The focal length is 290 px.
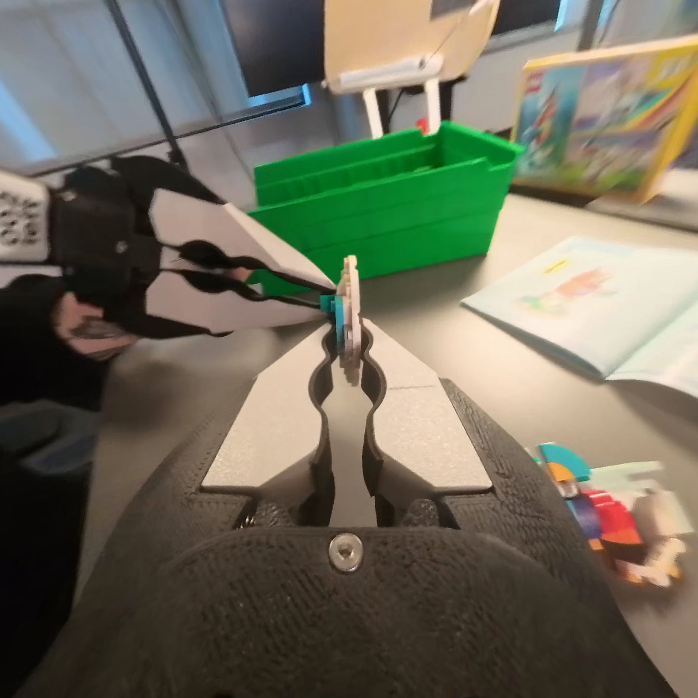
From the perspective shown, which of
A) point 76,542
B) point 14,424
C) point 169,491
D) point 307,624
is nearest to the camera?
point 307,624

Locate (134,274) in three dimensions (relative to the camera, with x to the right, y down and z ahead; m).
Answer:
(-0.116, -0.040, 0.158)

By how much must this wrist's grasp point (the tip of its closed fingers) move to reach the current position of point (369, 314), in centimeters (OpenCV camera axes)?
(2.1, -2.1, 14.5)

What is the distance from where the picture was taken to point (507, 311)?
0.847 ft

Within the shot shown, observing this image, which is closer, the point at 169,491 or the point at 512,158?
the point at 169,491

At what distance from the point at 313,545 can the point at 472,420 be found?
52 millimetres

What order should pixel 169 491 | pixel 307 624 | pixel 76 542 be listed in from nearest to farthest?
pixel 307 624 < pixel 169 491 < pixel 76 542

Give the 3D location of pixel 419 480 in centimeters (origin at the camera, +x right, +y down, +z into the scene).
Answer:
(1.6, 2.9, 6.5)

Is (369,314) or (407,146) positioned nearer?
(369,314)

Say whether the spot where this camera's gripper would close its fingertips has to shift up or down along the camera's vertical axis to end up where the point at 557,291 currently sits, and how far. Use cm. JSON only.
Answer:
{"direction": "up", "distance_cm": 3.9}

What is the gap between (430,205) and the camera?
287mm

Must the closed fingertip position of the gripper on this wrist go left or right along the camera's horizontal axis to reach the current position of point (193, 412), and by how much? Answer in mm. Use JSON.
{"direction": "left", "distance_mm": 130}

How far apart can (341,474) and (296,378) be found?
0.378ft

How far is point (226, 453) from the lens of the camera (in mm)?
72

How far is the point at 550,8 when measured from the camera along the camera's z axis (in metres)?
1.419

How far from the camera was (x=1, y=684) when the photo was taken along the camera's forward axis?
0.499 ft

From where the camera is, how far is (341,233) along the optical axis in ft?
0.978

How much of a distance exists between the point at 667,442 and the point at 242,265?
253 mm

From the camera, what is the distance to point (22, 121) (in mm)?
1848

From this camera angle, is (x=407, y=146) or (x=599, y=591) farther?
(x=407, y=146)

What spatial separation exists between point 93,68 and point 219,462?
2.999m

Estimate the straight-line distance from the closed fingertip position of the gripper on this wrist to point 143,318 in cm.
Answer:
11.4

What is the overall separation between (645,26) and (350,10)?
508.1 centimetres

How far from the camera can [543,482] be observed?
0.065m

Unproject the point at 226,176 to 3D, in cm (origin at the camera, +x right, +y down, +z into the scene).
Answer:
(-103.0, -145.2, 246.5)

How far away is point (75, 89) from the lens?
1.873 meters

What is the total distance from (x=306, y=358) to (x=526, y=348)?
0.201 m
